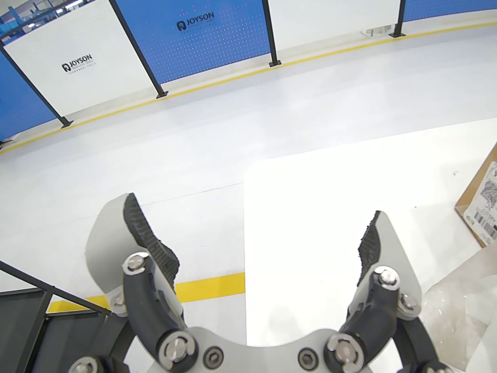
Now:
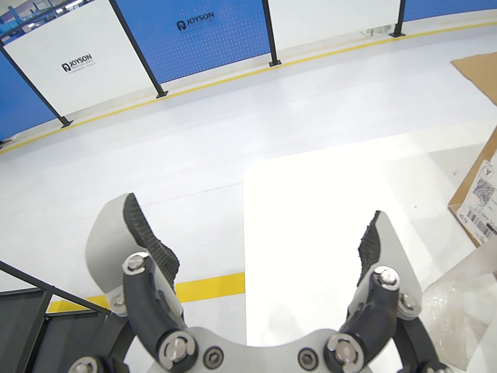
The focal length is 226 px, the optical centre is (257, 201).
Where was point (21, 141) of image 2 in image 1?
[21, 141]
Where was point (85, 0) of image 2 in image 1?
[85, 0]
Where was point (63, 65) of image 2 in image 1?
[63, 65]
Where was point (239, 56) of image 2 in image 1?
[239, 56]
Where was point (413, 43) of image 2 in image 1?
[413, 43]
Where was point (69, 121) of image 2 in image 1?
[69, 122]
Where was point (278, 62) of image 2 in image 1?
[278, 62]
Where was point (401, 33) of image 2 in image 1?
[401, 33]
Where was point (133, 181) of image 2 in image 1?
[133, 181]
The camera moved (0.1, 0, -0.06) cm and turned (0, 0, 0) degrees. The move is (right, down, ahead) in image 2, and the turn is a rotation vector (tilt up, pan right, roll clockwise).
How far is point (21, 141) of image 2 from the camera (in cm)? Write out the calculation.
Same point in image 1: (21, 141)
Lens distortion: too large to triangulate
Estimated depth ≈ 280.8 cm
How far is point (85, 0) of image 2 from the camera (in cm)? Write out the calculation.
Same point in image 1: (85, 0)
Lens distortion: too large to triangulate
Estimated depth ≈ 202.6 cm
